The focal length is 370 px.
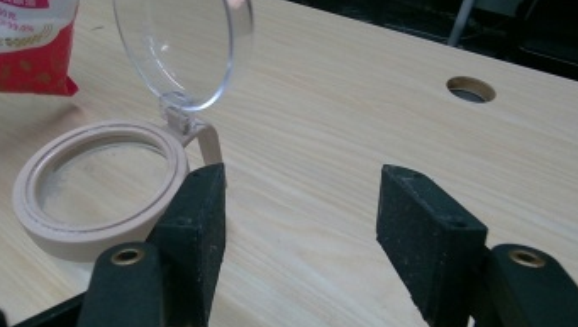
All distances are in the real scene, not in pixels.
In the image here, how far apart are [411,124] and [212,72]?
231mm

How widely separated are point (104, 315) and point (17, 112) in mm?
383

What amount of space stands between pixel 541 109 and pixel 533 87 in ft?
0.14

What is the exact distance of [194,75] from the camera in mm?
190

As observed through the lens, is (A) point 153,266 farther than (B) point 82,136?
No

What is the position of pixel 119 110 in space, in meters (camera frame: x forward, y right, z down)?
(0.352, -0.166, -0.051)

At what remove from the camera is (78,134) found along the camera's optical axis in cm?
18.9

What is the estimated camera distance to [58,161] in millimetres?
181

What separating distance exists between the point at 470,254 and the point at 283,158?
9.80 inches

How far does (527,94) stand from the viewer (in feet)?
1.33

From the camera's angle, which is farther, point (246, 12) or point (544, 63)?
point (544, 63)

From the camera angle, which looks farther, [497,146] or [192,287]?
[497,146]

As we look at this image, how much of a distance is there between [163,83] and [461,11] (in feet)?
5.34

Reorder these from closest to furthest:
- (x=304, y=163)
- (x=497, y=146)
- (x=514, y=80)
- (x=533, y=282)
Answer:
(x=533, y=282), (x=304, y=163), (x=497, y=146), (x=514, y=80)

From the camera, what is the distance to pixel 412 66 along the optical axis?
1.421ft

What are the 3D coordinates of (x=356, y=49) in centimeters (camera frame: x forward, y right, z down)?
(45.5, 8.2, -13.8)

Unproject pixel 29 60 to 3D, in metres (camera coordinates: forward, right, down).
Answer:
(0.283, -0.207, -0.083)

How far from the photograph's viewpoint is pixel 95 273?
6.1 centimetres

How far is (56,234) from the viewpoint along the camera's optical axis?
0.15m

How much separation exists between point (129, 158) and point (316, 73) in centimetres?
26.1

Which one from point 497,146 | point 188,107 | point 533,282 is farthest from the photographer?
point 497,146

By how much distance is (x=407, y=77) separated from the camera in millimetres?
417

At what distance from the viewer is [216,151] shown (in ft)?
0.74
